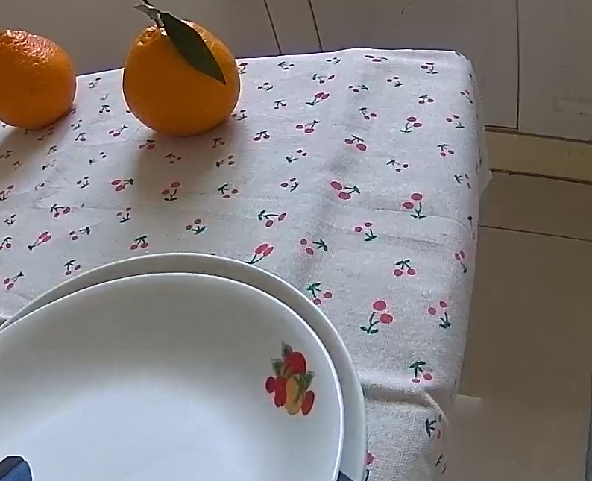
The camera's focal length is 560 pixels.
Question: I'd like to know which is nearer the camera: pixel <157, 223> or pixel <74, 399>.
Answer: pixel <74, 399>

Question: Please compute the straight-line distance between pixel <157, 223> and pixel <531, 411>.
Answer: 67.3cm

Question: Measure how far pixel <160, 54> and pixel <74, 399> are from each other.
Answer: 24.2cm

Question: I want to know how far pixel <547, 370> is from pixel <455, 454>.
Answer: 20.8cm

